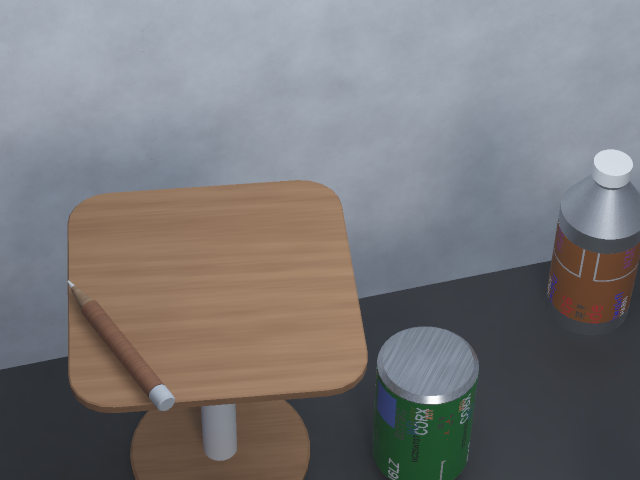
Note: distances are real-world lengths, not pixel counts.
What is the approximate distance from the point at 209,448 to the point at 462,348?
208mm

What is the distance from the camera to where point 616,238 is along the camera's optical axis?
1276 mm

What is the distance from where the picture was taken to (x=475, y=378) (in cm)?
118.4

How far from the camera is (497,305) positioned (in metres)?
1.38

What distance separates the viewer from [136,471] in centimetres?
124.4

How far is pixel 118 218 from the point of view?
1176 mm

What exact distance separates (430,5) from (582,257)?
40.9 cm

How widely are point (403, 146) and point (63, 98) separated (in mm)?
375

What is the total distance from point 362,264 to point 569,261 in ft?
1.83

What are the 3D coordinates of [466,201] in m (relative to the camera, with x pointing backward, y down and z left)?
(-1.823, -0.043, -0.162)

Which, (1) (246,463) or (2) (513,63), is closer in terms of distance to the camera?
(1) (246,463)

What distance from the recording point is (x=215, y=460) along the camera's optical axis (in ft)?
4.11

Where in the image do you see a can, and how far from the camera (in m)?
(424, 404), 1.168 m

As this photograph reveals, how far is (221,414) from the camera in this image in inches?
47.74

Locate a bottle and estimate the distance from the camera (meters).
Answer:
(596, 249), 1.286 meters

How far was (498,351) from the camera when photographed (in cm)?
134.3

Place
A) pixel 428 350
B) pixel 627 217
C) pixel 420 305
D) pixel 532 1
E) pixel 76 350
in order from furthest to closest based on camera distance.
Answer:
pixel 532 1 → pixel 420 305 → pixel 627 217 → pixel 428 350 → pixel 76 350

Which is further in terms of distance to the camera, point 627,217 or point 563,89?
point 563,89

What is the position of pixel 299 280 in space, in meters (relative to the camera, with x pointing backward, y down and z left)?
(-1.136, 0.028, 0.014)
